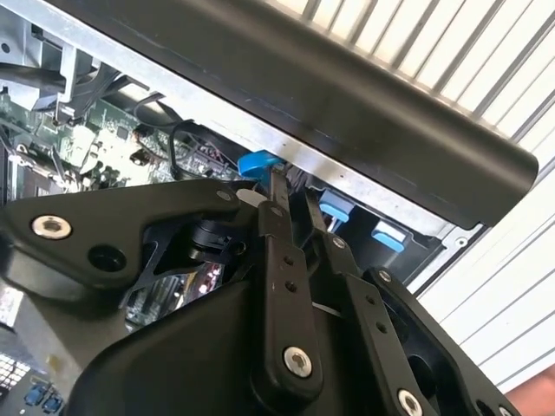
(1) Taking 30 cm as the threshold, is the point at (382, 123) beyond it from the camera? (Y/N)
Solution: N
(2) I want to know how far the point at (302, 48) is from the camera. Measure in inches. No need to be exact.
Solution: 5 in or so.
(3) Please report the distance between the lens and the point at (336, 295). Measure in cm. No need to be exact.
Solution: The point at (336, 295) sits about 10 cm away.
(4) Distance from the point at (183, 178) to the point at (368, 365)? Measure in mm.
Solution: 298 mm or so.
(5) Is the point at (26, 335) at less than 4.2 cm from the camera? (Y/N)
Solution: N
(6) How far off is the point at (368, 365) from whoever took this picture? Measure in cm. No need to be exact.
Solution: That's 7 cm.
